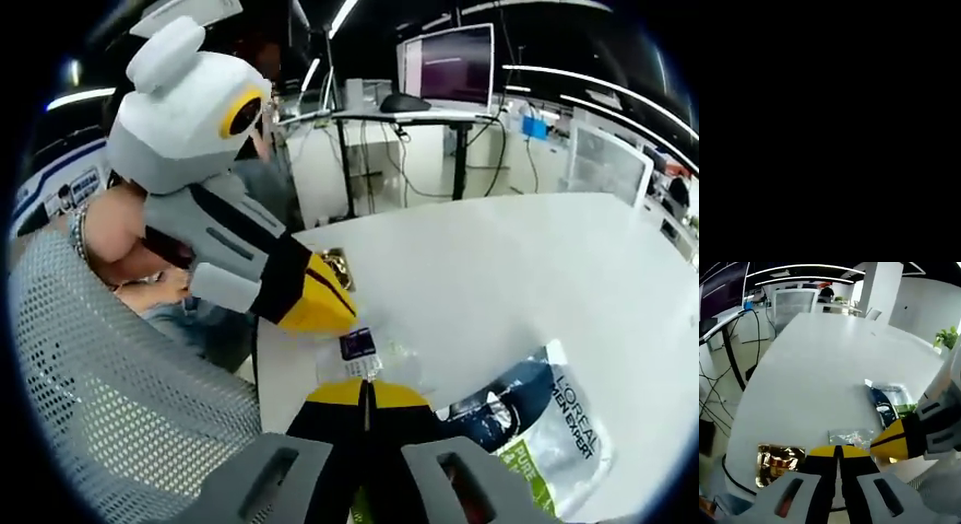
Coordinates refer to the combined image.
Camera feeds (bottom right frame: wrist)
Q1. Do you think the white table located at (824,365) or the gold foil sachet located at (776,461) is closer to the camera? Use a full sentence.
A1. Comparing how far the white table located at (824,365) and the gold foil sachet located at (776,461) are from the camera, the nearer is the gold foil sachet.

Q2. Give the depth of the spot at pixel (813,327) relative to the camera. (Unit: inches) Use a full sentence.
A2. Relative to the camera, the spot at pixel (813,327) sits at a depth of 18.3 inches.

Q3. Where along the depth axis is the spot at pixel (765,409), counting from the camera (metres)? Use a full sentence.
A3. From the lens, the spot at pixel (765,409) is about 0.163 metres away.

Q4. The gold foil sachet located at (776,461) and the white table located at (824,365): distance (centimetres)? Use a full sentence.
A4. Between the gold foil sachet located at (776,461) and the white table located at (824,365), the distance is 20.8 centimetres.

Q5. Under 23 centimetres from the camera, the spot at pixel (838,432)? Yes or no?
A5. Yes.

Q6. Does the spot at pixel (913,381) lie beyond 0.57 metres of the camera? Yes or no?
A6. No.

